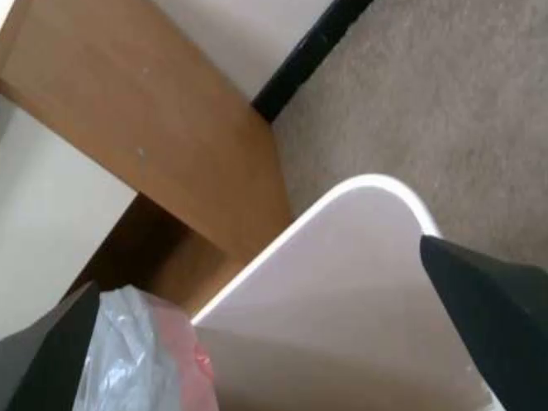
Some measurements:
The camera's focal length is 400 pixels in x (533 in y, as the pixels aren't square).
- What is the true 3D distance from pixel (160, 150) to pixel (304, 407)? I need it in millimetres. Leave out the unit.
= 257
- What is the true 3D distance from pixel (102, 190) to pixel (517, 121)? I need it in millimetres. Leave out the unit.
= 450
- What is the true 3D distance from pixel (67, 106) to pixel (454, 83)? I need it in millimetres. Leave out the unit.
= 459
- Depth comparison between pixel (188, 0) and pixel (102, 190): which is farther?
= pixel (188, 0)
